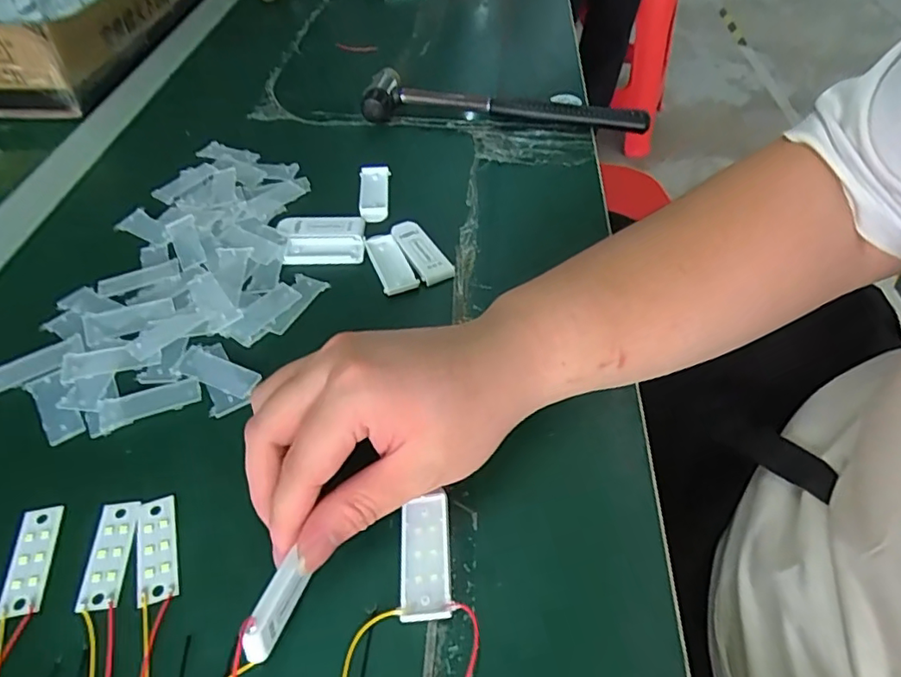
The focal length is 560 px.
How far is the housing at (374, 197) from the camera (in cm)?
41.2
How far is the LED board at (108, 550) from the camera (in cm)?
24.1
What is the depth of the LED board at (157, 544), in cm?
24.3
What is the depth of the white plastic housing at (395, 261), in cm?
35.9
